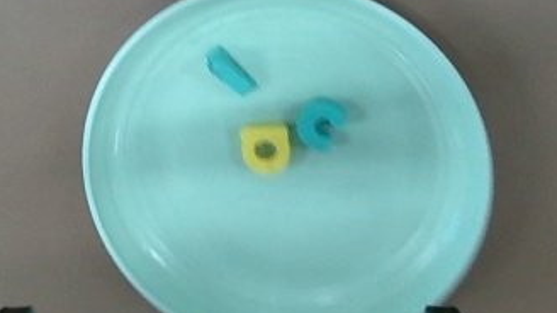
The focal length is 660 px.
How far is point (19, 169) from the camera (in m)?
0.357
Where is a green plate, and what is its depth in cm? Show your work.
Position in the image: (315, 259)
Opposite edges: (84, 168), (491, 168)
Size in the image = 491 - 84 = 407 px
Physical size: about 19.4 cm
Distance from the camera = focal length * physical size / size in the image = 660 * 19.4 / 407 = 31.5 cm
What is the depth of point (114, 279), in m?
0.371
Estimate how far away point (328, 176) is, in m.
0.331
